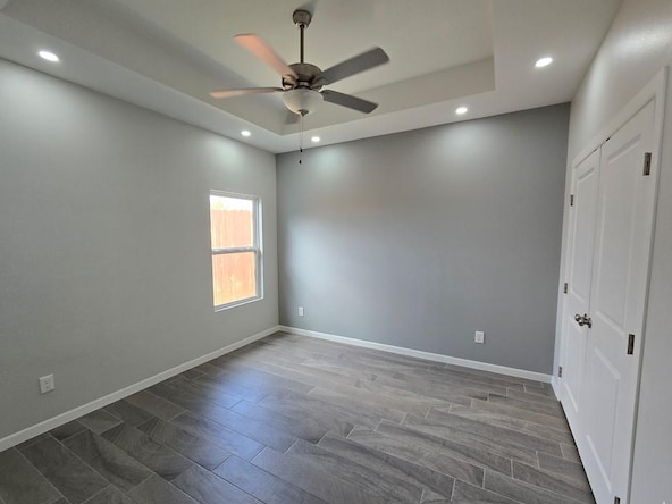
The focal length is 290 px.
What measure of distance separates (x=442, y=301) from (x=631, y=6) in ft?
8.40

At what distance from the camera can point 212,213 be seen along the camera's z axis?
3497 mm

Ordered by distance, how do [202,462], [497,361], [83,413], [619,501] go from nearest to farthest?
[619,501] < [202,462] < [83,413] < [497,361]

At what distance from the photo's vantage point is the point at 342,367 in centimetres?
323

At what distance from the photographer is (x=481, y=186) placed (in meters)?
3.01

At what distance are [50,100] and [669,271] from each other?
367 centimetres

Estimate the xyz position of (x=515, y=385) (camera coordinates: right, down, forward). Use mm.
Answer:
(1749, 1302, 2797)

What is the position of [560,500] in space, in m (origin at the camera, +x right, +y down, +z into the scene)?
(1.24, 1.37, 1.58)

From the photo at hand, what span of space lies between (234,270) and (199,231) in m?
0.77

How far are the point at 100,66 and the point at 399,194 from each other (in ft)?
9.31

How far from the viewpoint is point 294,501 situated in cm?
159

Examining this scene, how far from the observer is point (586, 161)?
6.71ft

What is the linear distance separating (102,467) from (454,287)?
3.27 metres

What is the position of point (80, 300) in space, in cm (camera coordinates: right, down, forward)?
(-207, 39, 234)

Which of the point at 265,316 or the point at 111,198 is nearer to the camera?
the point at 111,198

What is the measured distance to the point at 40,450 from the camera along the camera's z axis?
197cm

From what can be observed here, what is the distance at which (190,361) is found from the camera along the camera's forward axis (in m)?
3.19

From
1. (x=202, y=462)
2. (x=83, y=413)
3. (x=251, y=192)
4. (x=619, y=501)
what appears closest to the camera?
(x=619, y=501)

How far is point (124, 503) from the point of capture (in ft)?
5.17

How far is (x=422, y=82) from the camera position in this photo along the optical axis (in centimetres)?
271

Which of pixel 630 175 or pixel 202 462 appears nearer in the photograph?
pixel 630 175

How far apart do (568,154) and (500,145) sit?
57cm

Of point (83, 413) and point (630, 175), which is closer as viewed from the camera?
point (630, 175)
